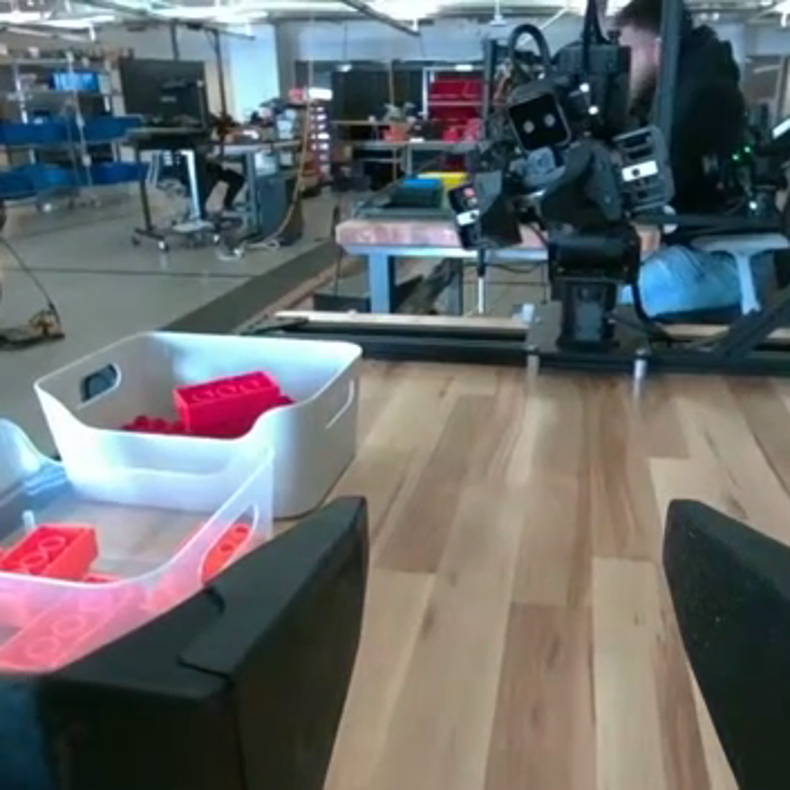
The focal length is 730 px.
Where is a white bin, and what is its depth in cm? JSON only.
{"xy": [113, 388], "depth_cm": 54.8}
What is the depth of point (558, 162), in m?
0.571
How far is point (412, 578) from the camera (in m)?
0.413
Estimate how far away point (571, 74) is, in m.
0.565
